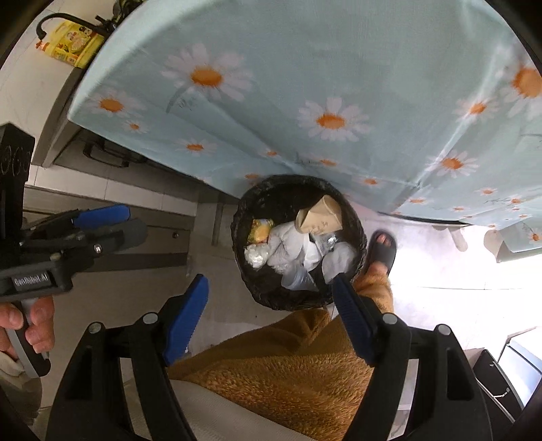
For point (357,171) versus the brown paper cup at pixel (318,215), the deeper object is the brown paper cup at pixel (318,215).
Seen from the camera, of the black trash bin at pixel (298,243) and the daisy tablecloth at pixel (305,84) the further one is the black trash bin.
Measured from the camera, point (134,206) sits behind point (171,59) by 0.64 m.
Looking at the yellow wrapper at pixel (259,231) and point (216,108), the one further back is the yellow wrapper at pixel (259,231).
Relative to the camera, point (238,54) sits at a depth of 0.08 m.
